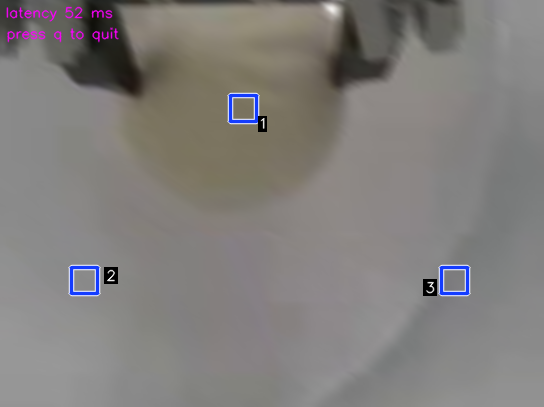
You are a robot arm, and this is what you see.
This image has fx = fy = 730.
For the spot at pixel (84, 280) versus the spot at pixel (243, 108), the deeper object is the spot at pixel (84, 280).
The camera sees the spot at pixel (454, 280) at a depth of 28.2 cm.
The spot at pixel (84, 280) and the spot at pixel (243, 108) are 11.8 cm apart.
